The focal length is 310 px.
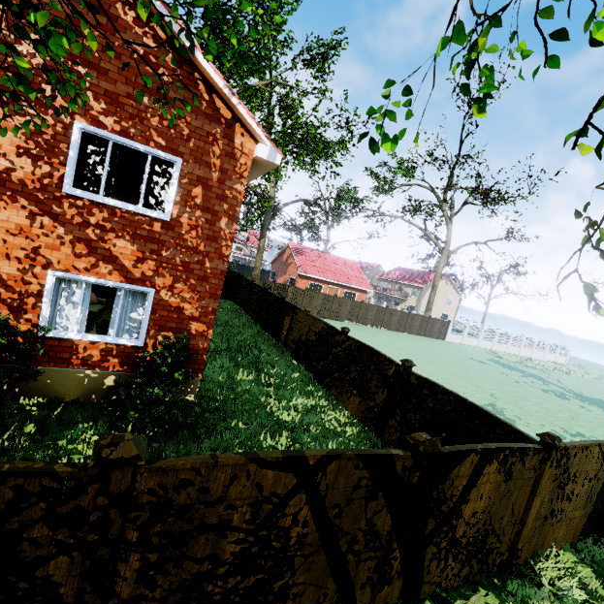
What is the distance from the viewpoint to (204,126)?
6.97 m

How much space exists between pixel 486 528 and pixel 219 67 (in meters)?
18.1

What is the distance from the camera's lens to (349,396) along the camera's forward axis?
398 inches

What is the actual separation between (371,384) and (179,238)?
21.8ft

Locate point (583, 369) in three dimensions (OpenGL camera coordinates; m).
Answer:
(43.68, -10.55, -48.23)

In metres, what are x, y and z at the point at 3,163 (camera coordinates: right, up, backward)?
(-5.57, 2.58, -5.77)

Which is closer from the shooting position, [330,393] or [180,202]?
[180,202]

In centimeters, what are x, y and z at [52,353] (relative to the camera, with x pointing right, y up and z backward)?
(-536, -111, -669)

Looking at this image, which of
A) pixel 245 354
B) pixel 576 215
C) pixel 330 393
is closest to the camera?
pixel 576 215

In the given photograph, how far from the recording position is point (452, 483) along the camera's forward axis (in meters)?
4.27

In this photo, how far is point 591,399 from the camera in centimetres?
2384

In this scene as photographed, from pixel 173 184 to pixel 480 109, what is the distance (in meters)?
6.30

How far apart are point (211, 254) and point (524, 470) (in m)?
7.45

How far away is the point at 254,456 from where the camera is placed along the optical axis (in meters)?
2.94

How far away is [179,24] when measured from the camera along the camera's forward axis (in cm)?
616

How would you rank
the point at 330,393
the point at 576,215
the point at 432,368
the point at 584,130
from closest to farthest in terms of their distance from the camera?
the point at 584,130 < the point at 576,215 < the point at 330,393 < the point at 432,368

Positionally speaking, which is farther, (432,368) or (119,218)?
(432,368)

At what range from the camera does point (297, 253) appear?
38.0 m

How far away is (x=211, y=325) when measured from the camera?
7956 millimetres

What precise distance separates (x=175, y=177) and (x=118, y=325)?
3632 mm

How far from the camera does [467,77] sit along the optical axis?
2.50m

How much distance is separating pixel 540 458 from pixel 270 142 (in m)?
8.22
